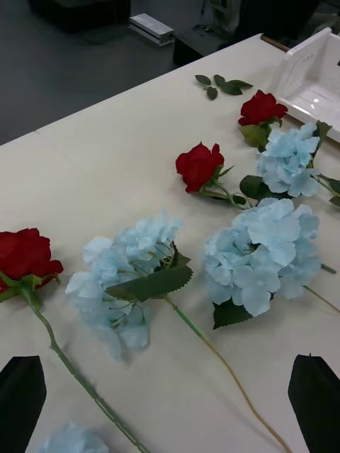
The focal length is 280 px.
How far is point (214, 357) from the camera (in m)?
0.346
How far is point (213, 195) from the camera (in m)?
0.466
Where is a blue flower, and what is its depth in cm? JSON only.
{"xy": [285, 161], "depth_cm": 48.6}
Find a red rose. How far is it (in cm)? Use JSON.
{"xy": [196, 167], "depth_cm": 45.4}
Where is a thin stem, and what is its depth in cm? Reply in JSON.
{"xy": [256, 414], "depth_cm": 31.8}
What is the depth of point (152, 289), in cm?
25.9
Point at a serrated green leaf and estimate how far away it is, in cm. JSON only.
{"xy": [226, 313], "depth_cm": 35.6}
